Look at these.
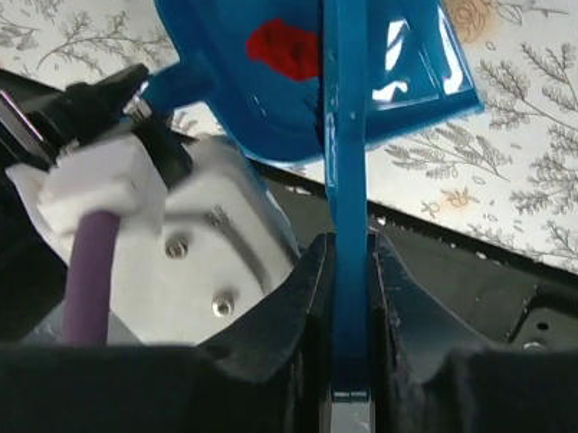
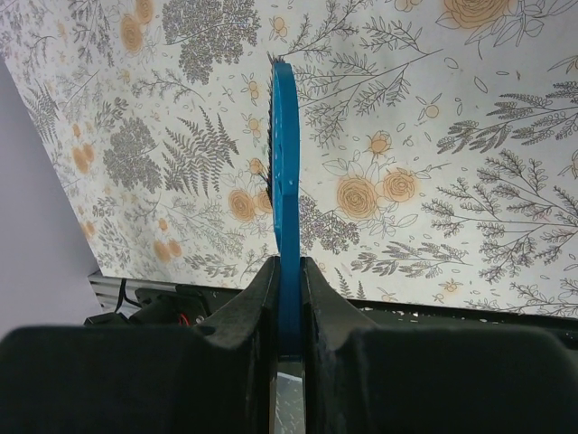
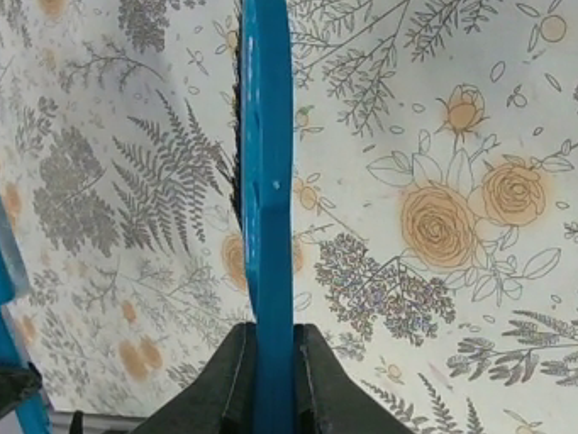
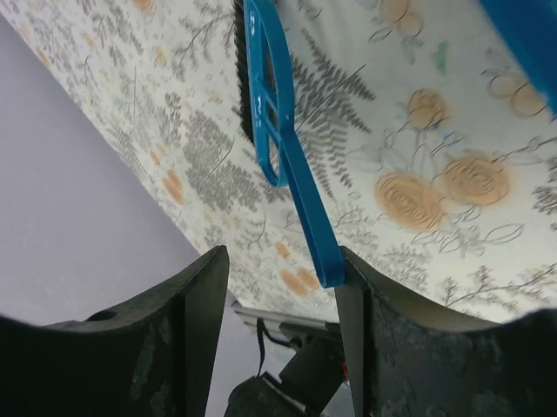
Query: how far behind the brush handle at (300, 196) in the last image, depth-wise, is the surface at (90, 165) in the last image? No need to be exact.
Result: 47 cm
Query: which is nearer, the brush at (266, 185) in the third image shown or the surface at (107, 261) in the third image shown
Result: The brush at (266, 185) in the third image shown
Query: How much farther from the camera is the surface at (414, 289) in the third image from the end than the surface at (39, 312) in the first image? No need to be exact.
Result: 12 cm
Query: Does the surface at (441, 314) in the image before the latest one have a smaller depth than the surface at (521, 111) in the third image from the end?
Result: No
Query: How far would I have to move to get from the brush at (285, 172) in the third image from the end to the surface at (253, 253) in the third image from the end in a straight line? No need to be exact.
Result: 29 cm
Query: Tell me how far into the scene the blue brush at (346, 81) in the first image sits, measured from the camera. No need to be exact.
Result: 15 cm
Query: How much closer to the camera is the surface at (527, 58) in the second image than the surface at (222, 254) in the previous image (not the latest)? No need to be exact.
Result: 21 cm
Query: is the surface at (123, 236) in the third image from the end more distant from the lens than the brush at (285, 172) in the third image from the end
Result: Yes
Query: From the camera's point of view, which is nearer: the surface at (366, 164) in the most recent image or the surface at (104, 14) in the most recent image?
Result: The surface at (366, 164) in the most recent image
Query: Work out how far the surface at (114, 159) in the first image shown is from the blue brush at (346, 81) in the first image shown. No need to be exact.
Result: 6 cm
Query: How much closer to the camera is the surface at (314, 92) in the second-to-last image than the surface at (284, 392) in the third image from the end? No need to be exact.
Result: 18 cm
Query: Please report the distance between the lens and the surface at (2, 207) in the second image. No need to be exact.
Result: 66 cm
